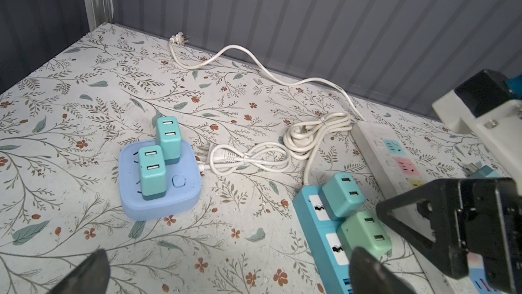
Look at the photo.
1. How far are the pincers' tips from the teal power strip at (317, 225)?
I'd put it at 24.7 cm.
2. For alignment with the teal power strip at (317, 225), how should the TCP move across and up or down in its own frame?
The gripper should go 11.5 cm to the right and 15.4 cm down.
